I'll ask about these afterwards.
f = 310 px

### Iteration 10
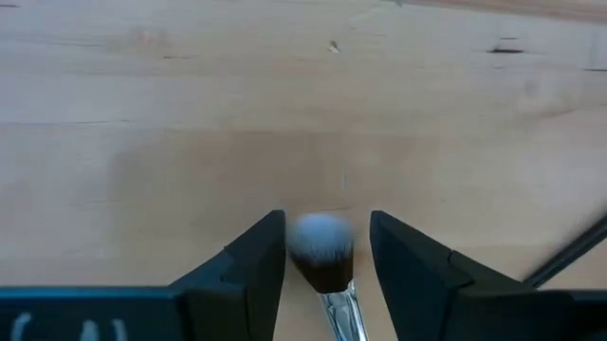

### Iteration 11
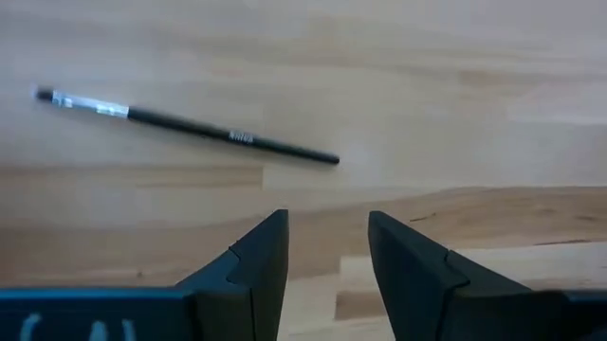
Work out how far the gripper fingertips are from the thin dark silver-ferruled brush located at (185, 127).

roughly 9.0 cm

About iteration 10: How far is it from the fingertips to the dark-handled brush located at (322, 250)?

roughly 1.0 cm

